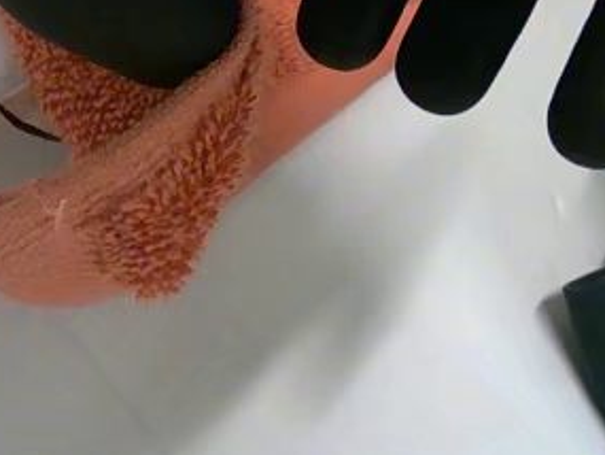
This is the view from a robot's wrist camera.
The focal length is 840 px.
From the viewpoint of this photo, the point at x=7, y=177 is 16.5 cm away.
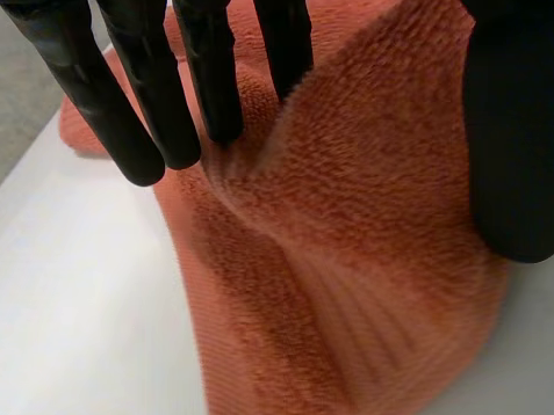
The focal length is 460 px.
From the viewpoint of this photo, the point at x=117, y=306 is 21.0 cm away.
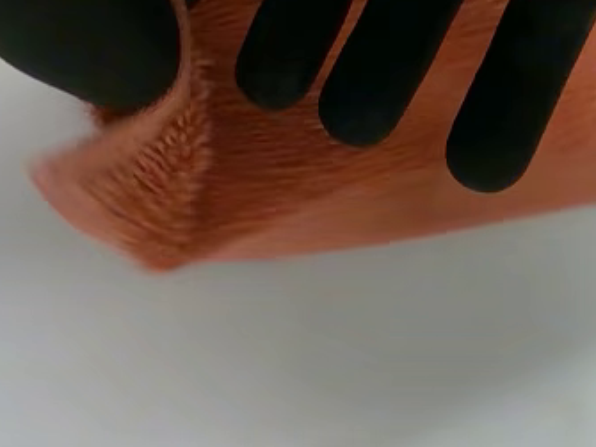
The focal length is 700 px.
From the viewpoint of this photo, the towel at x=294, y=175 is 17.5 cm away.
